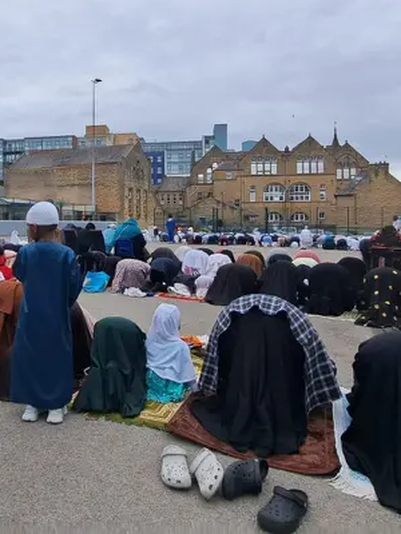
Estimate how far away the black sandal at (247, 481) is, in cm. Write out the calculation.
Edges: (223, 474), (267, 474)
True span ≈ 26.7 cm
Apparent span = 267 - 223 = 44 px
Focal length ≈ 540 px
Depth = focal length · true span / apparent span = 540 · 26.7 / 44 = 327.7 cm
